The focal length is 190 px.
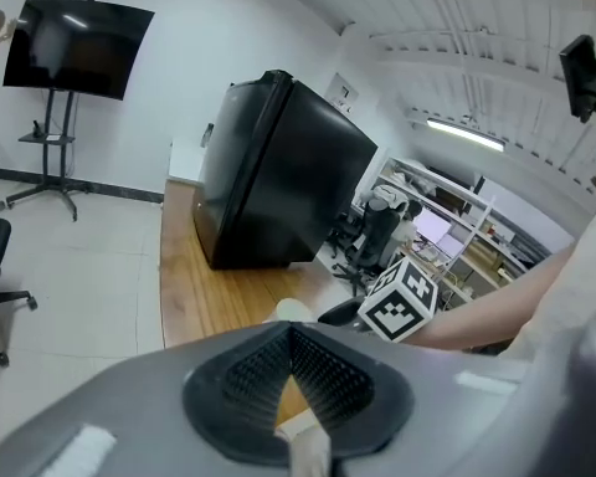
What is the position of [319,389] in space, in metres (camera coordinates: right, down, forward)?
(0.012, 0.079, 0.084)

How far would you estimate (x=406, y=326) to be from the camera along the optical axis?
19.8cm

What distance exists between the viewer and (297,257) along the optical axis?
0.640 metres

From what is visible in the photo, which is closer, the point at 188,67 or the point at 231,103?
the point at 231,103

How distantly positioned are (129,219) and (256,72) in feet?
6.129

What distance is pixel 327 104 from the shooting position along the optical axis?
1.172 ft

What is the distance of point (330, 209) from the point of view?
57.8 cm

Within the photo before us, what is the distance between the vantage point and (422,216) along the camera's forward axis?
2.511 meters

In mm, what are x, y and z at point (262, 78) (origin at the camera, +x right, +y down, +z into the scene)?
(-70, -337, 318)

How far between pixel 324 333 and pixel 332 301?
539 mm

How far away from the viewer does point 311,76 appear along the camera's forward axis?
1.709 metres

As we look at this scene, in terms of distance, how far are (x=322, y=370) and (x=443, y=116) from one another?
413.8 centimetres

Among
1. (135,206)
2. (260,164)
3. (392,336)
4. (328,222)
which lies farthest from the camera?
(135,206)

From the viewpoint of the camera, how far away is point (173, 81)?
1.145 m

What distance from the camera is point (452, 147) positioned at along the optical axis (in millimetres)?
2944

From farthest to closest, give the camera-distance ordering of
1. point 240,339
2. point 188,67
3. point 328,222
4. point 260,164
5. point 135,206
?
point 135,206 → point 188,67 → point 328,222 → point 260,164 → point 240,339

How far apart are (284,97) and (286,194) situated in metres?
0.217

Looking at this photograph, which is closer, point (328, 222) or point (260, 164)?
point (260, 164)

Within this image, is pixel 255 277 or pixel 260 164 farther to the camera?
pixel 255 277

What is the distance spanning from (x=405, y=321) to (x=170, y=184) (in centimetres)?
95.9

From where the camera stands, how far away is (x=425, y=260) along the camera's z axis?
1947mm

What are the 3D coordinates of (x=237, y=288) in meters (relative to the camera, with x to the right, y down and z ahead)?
(-0.154, 0.131, 0.461)

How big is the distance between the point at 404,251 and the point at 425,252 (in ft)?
1.341
